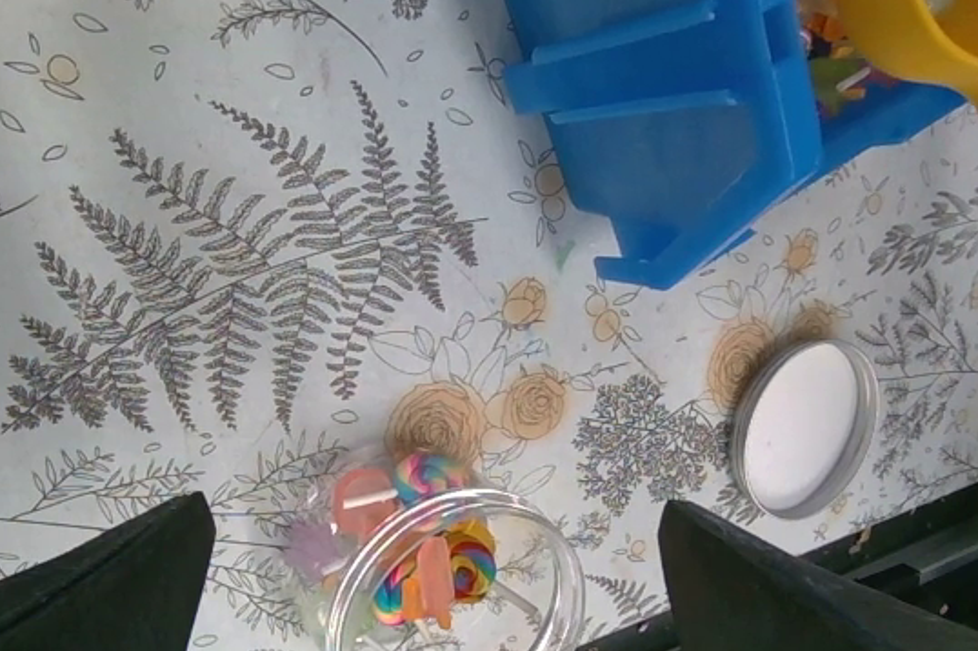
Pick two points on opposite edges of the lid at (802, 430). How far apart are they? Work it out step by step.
Real size ≈ 8.5 cm
Edge pixels: (764, 507), (845, 345)
Apparent size = sqrt((845 - 764)^2 + (507 - 345)^2) = 181 px
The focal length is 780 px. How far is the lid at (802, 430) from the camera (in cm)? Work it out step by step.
Distance = focal length * real size / apparent size = 780 * 8.5 / 181 = 36.6 cm
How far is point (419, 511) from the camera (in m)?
0.255
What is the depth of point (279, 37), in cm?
22.6
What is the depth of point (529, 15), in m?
0.242
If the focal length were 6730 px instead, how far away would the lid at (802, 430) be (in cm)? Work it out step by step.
Distance = focal length * real size / apparent size = 6730 * 8.5 / 181 = 316.0 cm
